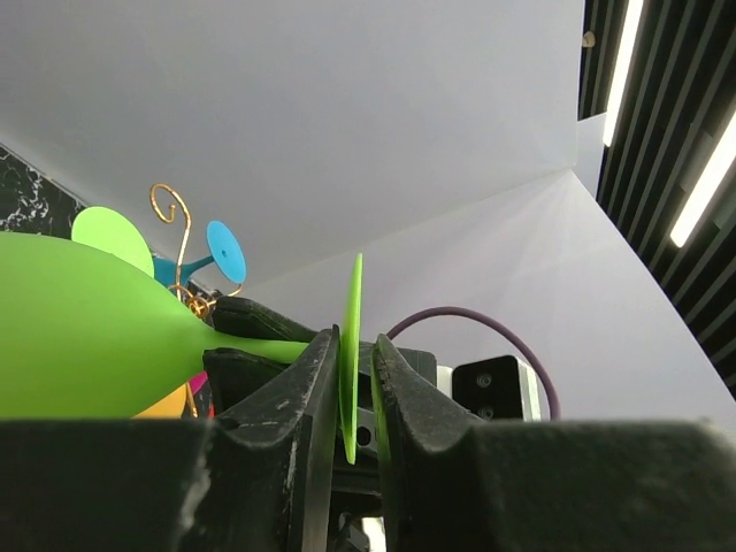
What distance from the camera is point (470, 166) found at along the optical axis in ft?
3.342

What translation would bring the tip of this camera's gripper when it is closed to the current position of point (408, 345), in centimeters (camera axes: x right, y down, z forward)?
(10.9, 12.5, 83.1)

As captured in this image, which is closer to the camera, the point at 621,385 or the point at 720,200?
the point at 621,385

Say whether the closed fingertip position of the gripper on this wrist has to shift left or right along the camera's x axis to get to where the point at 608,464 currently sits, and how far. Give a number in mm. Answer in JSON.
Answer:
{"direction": "right", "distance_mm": 19}

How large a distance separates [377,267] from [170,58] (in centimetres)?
62.8

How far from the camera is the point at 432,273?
3.452 feet

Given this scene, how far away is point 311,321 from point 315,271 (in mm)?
142

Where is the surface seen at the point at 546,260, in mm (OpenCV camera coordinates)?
(401, -40, 964)

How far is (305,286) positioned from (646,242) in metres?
2.929

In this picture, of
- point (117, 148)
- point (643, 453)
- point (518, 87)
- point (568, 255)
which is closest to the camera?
point (643, 453)

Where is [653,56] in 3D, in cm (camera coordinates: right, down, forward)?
(163.3, -123.4, 247.0)

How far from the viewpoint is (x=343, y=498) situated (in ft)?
1.001

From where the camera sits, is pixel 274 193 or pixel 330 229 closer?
pixel 274 193

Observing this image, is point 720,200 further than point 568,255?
Yes

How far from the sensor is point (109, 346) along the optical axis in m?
0.147

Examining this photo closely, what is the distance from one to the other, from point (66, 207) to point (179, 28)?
369 mm

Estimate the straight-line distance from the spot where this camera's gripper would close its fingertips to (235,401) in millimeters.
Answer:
55

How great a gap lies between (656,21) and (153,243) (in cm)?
283.4

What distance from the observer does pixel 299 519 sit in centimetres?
6.5

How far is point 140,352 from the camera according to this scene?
0.495 ft

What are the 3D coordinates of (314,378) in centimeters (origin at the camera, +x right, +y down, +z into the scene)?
(-1.0, 2.1, 9.7)

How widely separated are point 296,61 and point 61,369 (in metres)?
0.716

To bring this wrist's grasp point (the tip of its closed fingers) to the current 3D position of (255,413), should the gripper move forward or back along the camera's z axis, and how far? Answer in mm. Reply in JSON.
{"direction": "back", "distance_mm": 70}

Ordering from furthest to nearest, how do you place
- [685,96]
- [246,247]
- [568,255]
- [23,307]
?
[685,96] > [246,247] > [568,255] > [23,307]

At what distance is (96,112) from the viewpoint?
727 mm

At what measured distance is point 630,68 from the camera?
2.688m

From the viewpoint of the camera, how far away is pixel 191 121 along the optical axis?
78.5 centimetres
